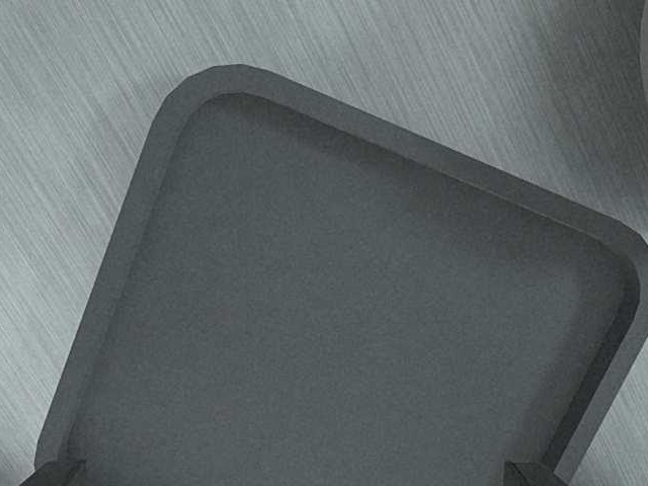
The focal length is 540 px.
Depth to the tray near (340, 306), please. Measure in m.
0.188
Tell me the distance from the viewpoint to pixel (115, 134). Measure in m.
0.176
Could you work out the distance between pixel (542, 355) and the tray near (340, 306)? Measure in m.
0.075
